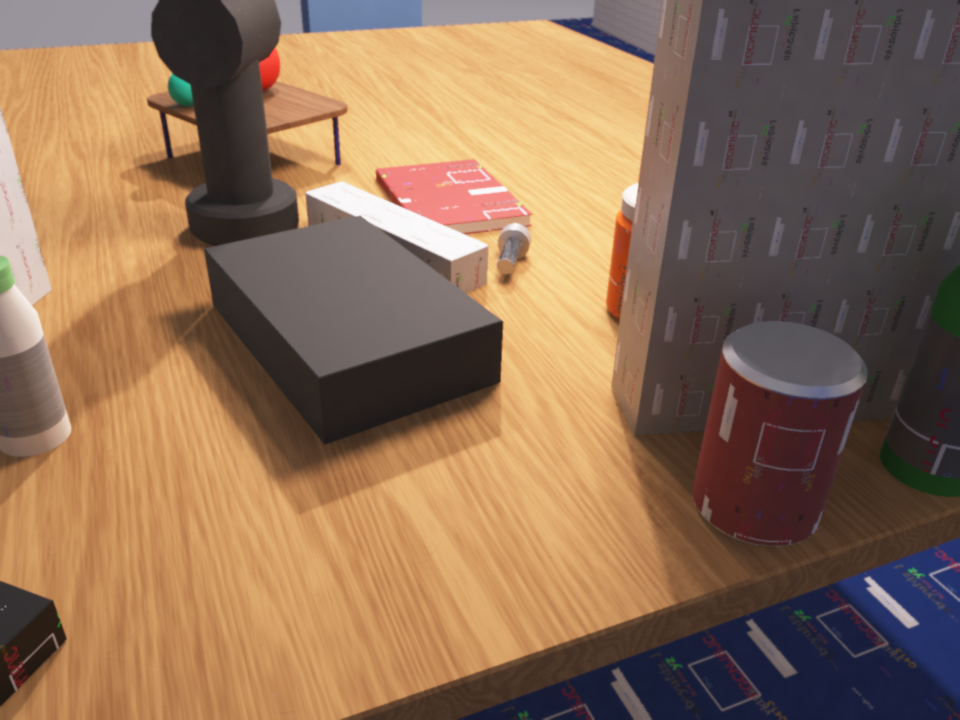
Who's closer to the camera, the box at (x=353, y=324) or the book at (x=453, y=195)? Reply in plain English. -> From the camera's viewpoint, the closer of the box at (x=353, y=324) and the book at (x=453, y=195) is the box.
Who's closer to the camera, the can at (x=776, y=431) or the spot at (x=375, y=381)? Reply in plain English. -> From the camera's viewpoint, the closer of the can at (x=776, y=431) and the spot at (x=375, y=381) is the can at (x=776, y=431).
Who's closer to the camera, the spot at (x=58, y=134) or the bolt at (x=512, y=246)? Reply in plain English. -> From the camera's viewpoint, the closer of the spot at (x=58, y=134) and the bolt at (x=512, y=246) is the bolt at (x=512, y=246).
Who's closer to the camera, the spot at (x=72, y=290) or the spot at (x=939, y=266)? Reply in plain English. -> From the camera's viewpoint, the closer of the spot at (x=72, y=290) and the spot at (x=939, y=266) is the spot at (x=939, y=266).
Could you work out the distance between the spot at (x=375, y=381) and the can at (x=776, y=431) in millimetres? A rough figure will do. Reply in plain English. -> The straight-line distance between the spot at (x=375, y=381) and the can at (x=776, y=431) is 248 millimeters.
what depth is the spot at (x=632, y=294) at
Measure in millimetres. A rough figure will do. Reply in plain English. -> Looking through the camera, the spot at (x=632, y=294) is about 546 millimeters away.
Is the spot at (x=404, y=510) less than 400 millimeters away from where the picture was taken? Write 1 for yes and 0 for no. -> 0
